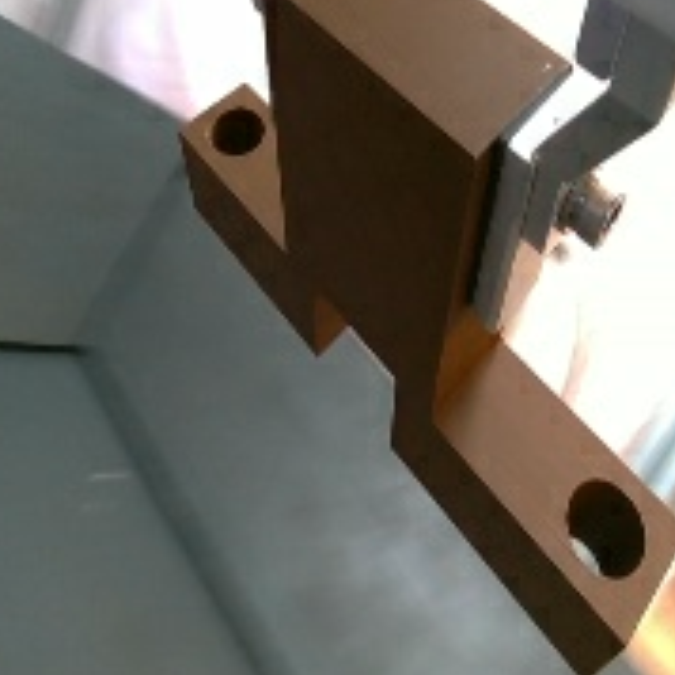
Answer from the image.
depth to the spot at pixel (510, 525): 5.8 in.
shallower of the spot at pixel (328, 5) and the spot at pixel (673, 415): The spot at pixel (328, 5).
less depth (the spot at pixel (145, 638) vs the spot at pixel (13, 665)): The spot at pixel (13, 665).
d_depth(the spot at pixel (274, 328), the spot at pixel (274, 218)): 14.8 in.
the spot at pixel (274, 328) to the spot at pixel (510, 525) dist: 17.0 in.
spatial distance the spot at pixel (13, 665) to the spot at pixel (673, 415): 18.0 in.
